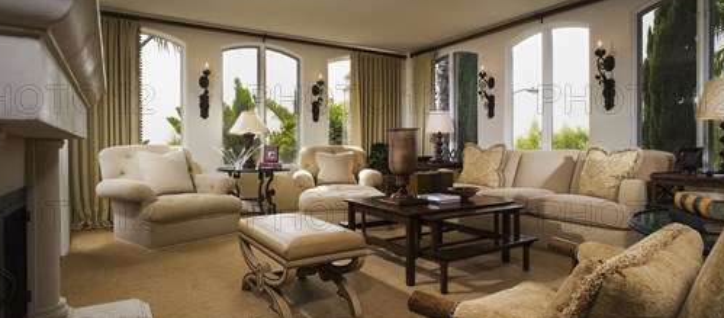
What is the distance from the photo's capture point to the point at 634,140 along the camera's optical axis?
4.08 m

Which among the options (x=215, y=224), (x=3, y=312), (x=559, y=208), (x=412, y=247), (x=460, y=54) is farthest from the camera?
(x=460, y=54)

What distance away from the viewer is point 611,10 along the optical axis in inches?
165

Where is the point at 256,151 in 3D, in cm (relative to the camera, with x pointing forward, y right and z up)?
(580, -138, 10)

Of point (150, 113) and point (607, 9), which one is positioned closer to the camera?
point (607, 9)

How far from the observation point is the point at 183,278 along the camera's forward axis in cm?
291

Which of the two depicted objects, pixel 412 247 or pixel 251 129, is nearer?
pixel 412 247

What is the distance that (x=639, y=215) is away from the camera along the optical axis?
182 centimetres

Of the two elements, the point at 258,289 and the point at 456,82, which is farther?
the point at 456,82

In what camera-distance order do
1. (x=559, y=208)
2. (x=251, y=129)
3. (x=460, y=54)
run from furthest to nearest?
1. (x=460, y=54)
2. (x=251, y=129)
3. (x=559, y=208)

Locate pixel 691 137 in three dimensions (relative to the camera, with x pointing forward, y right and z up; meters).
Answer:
(3.71, 2.94, 0.19)

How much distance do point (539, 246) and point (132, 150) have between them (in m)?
3.84

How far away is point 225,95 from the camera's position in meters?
5.67

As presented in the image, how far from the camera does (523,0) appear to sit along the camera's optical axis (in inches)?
175

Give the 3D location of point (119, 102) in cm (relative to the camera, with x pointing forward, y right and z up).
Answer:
(486, -260, 61)

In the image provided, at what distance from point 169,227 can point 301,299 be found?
5.94ft

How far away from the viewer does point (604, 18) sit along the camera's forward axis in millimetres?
4269

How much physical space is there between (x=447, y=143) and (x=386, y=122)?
102cm

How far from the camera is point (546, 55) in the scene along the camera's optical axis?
4939 mm

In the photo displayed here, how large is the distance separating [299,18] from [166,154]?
6.87 feet

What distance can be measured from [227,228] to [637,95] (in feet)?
13.6

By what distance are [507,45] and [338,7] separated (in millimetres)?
2178

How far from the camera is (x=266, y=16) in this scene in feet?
16.5
